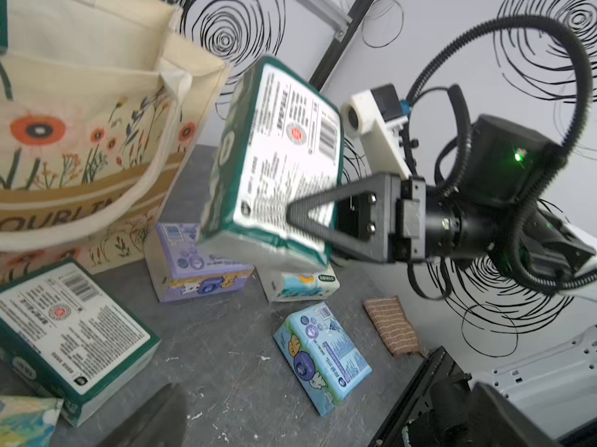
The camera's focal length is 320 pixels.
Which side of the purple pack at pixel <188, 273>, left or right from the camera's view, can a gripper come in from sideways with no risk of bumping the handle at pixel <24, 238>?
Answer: Right.
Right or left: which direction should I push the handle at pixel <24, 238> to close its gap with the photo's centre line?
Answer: Right.
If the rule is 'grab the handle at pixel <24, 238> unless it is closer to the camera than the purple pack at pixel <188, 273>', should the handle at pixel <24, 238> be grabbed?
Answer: No.
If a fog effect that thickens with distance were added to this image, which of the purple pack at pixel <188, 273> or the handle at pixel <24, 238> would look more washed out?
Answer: The purple pack.
